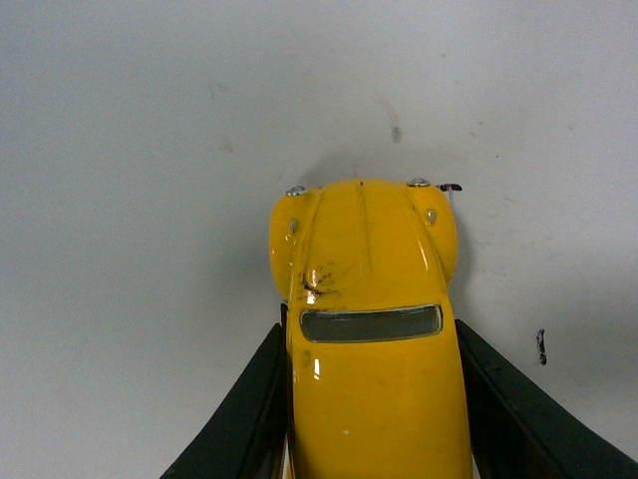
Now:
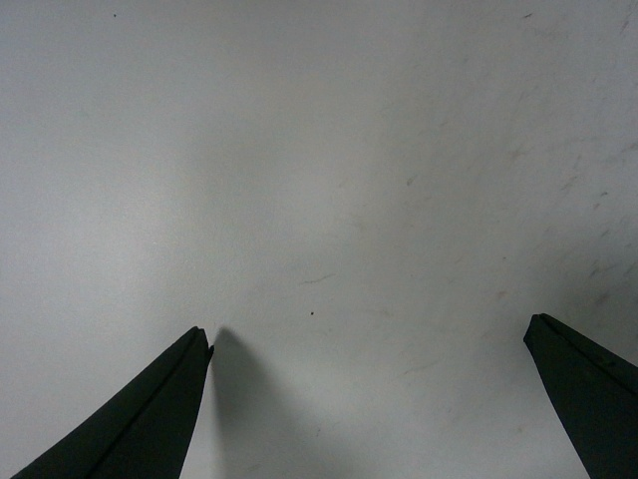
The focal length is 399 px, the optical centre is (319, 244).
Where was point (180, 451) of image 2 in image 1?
on the gripper
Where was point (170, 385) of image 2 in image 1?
on the gripper
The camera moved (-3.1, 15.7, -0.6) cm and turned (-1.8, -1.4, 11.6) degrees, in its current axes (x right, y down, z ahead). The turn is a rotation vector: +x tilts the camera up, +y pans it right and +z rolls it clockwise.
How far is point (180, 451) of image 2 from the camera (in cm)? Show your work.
Same point in image 1: it moves with the camera, so can't triangulate
Depth ≈ 8.1 cm
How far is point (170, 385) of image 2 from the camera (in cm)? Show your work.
Same point in image 1: it moves with the camera, so can't triangulate
Depth ≈ 7.8 cm
